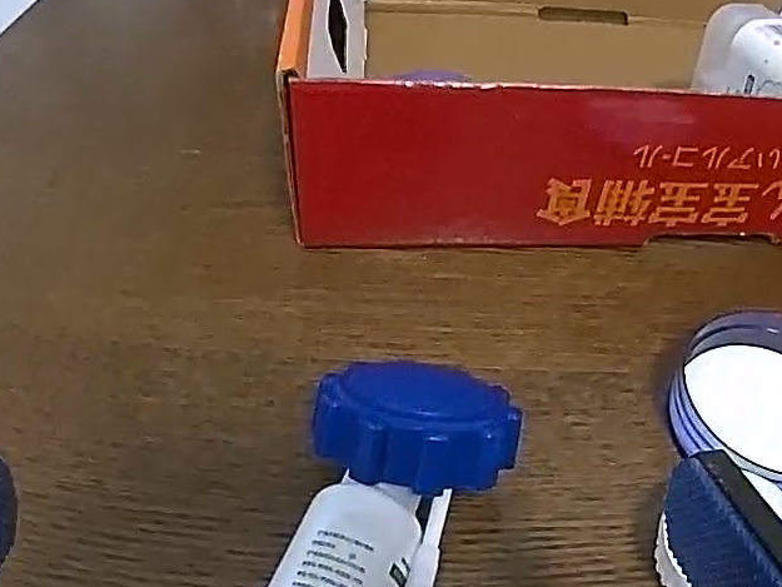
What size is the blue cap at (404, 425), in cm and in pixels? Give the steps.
True size ≈ 5.1 cm
Endpoints: (314, 410), (518, 444)
Size in pixels = √((518 - 314)² + (444 - 410)²) = 207 px
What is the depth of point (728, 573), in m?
0.08
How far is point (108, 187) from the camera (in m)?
0.32
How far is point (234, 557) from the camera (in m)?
0.18
